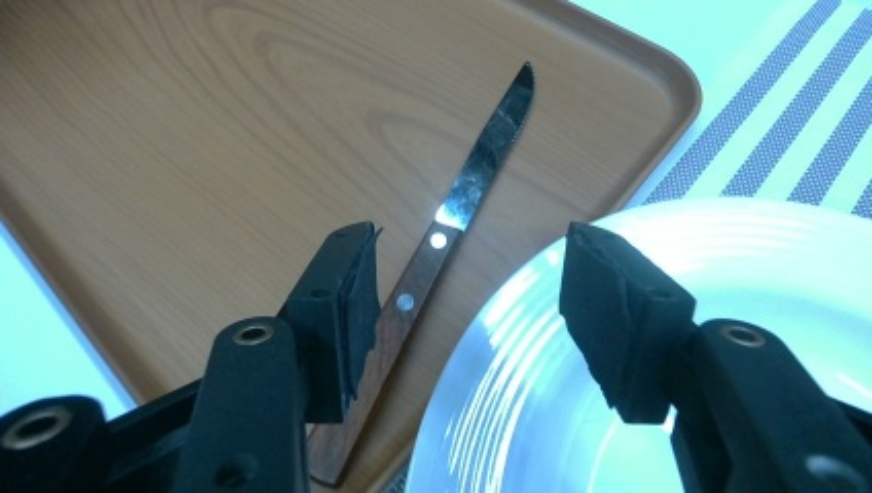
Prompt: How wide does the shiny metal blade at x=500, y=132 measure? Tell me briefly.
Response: roughly 1.5 cm

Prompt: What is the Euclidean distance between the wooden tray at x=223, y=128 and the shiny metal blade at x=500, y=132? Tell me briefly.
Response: About 13.0 cm.

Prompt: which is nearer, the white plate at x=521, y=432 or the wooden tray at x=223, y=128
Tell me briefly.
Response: Closer: the white plate

